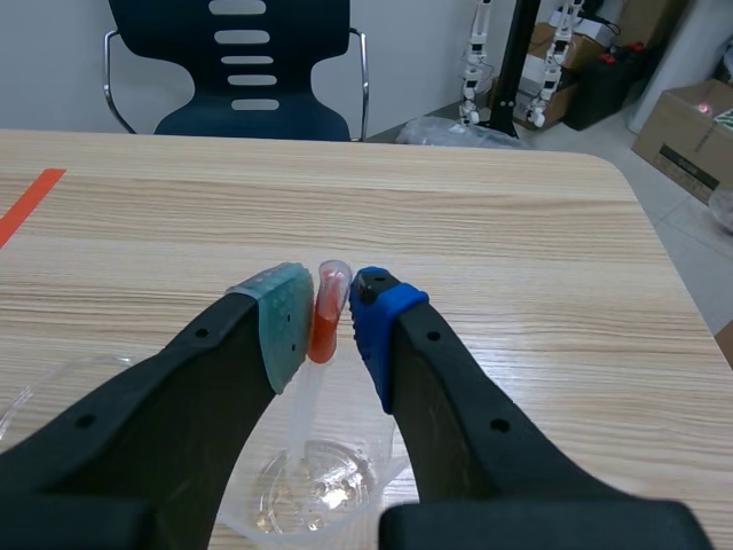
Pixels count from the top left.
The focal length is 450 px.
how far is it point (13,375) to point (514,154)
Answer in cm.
Roughly 42.9 cm
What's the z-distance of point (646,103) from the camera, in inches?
Roughly 67.9 in
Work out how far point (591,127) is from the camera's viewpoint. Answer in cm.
Roughly 180.0 cm
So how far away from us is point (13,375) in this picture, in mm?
Roughly 273 mm
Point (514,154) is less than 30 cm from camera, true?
Nope
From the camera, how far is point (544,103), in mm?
Roughly 1616 mm
